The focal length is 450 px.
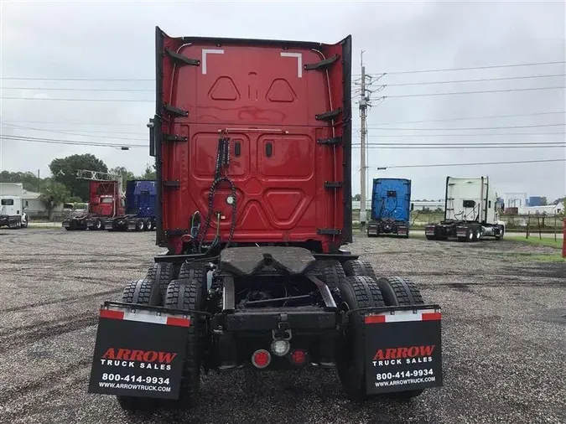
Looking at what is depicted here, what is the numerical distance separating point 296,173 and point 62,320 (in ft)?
13.9

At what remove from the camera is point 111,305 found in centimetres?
301

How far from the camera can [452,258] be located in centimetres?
1568

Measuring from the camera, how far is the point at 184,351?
9.95ft

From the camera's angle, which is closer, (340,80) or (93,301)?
(340,80)

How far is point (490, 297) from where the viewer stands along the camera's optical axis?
27.9 feet

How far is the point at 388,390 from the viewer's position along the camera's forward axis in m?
3.13

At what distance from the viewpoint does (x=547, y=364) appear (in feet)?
15.6

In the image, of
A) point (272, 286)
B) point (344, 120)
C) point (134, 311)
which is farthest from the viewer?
point (344, 120)

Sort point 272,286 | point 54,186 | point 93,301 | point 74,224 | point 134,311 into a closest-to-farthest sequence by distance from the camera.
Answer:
point 134,311 < point 272,286 < point 93,301 < point 74,224 < point 54,186

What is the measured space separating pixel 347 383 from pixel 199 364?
4.10 ft

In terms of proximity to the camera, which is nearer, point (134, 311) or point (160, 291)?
point (134, 311)

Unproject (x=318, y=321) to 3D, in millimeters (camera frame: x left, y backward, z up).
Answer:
(-245, -3105, -761)

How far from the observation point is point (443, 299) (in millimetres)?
8273

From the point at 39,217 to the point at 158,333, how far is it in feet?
204

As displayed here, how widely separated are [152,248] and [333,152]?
15591 millimetres

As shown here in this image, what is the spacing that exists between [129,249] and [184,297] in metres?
16.0

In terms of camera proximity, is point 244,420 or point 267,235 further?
point 267,235

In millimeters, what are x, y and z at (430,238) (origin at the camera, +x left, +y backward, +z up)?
(-8447, -25547, -1512)

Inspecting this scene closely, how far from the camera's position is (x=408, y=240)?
25.1 metres

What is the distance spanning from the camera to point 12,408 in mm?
3594

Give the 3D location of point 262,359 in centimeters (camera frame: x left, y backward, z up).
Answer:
(15, -315, -104)

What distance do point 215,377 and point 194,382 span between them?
1247 millimetres
